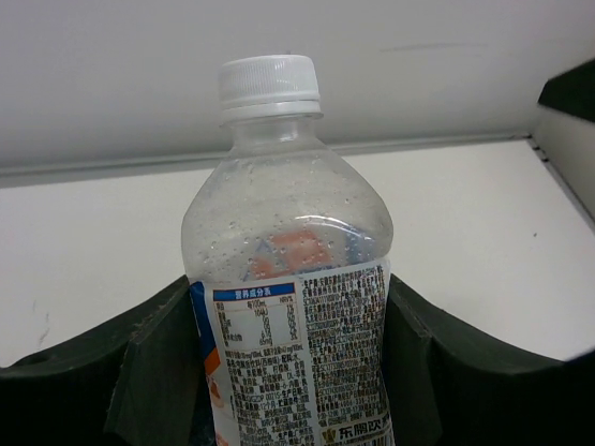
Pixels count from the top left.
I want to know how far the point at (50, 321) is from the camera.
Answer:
Roughly 45.6 cm
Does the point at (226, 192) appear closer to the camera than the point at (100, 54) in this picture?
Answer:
Yes
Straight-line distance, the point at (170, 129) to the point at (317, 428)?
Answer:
Roughly 56.6 cm
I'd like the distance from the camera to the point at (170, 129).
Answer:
Roughly 61.5 cm
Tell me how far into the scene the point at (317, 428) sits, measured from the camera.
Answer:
Roughly 11.8 cm
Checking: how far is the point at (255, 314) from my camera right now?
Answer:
Roughly 11.2 cm
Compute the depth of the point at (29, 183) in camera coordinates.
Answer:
Roughly 57.4 cm
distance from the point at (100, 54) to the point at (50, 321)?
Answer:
Roughly 31.4 cm
